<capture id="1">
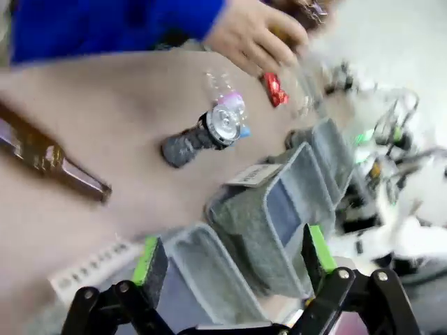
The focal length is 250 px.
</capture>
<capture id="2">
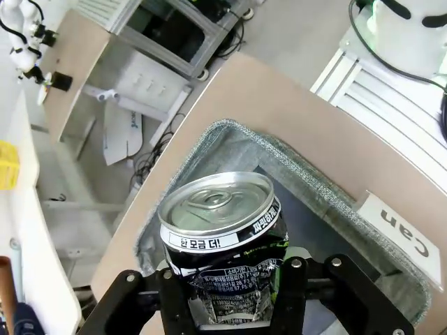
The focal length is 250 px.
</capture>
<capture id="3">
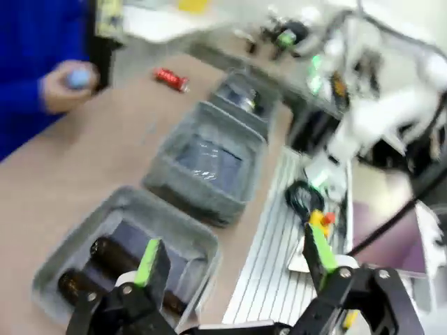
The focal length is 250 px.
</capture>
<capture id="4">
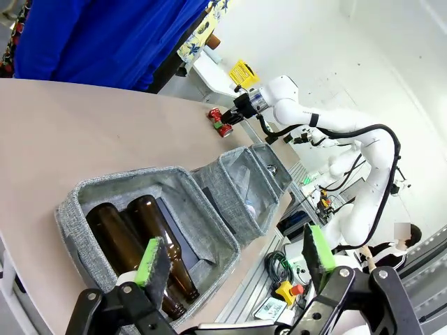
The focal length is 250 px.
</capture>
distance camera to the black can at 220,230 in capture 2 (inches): 4
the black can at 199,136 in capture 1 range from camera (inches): 14
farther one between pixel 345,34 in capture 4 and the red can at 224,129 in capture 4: pixel 345,34 in capture 4
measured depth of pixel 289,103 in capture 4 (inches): 32
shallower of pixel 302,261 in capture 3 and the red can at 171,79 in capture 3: pixel 302,261 in capture 3
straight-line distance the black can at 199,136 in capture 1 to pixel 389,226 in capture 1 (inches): 33
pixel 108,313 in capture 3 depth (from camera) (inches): 3
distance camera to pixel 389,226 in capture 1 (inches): 31
